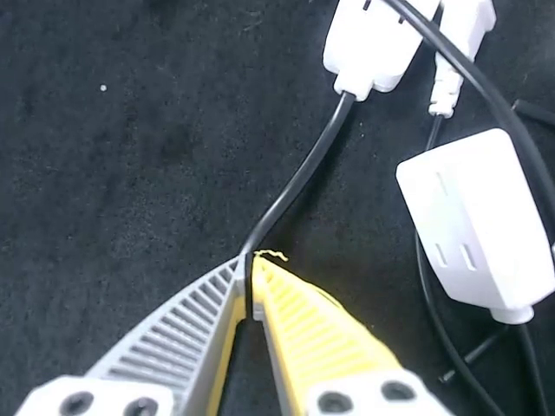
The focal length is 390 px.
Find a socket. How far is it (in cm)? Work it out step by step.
Position in the image: (478, 221)
Edges: (448, 143), (515, 323)
Apparent size = √((515 − 448)² + (323 − 143)²) = 192 px
Actual size ≈ 5.2 cm
Depth = focal length × actual size ÷ apparent size = 390 × 5.2 ÷ 192 = 10.6 cm
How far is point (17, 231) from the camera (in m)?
0.142
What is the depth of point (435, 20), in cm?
13.9
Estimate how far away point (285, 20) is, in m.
0.149
